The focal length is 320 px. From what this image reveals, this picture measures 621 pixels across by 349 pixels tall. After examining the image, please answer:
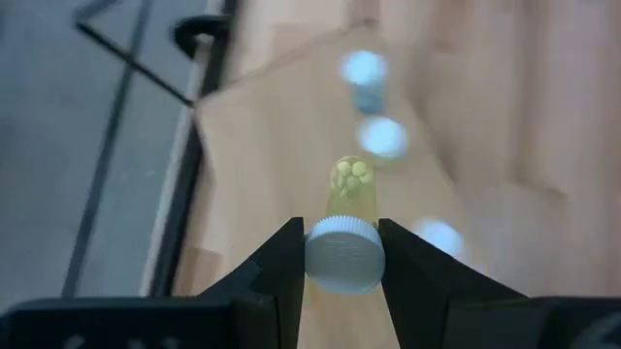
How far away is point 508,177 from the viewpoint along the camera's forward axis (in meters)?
0.281

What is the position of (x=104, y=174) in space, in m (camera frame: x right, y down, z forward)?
(-1.018, -0.012, 1.517)

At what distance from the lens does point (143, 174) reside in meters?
1.458

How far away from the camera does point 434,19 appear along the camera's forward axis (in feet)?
1.064

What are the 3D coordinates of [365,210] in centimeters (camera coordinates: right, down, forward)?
(1.9, 1.2, 11.4)

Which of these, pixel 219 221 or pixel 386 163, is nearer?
pixel 386 163

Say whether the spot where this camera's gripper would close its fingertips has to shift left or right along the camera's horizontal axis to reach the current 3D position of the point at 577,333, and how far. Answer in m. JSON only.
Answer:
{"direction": "right", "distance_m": 0.020}

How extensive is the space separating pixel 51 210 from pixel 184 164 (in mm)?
1694

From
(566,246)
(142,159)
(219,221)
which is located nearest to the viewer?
(566,246)

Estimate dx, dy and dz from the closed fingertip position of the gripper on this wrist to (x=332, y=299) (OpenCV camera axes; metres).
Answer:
(0.005, 0.081, 0.147)

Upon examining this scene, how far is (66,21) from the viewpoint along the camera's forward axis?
1788mm

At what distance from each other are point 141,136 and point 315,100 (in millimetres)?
1472

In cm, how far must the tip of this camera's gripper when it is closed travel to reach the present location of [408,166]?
16.9

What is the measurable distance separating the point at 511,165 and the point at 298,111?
0.659ft

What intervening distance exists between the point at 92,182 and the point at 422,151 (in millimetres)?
1727

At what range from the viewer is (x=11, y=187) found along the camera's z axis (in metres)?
1.662

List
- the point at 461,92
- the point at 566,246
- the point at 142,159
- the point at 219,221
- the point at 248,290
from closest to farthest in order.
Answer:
the point at 248,290 < the point at 566,246 < the point at 461,92 < the point at 219,221 < the point at 142,159

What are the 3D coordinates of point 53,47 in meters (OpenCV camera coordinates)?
(-1.481, -0.745, 1.774)

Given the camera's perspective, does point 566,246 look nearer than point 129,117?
Yes

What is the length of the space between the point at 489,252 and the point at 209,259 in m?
0.276

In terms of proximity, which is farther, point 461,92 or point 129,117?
point 129,117

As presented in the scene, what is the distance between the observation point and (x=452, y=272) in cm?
6.7

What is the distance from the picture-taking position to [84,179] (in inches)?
60.74

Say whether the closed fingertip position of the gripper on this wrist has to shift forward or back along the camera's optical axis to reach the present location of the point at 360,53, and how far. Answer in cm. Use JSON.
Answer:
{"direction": "forward", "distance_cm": 11.5}

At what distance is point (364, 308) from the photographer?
0.817 feet

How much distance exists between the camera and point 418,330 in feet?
0.240

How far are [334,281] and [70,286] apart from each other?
1.826 metres
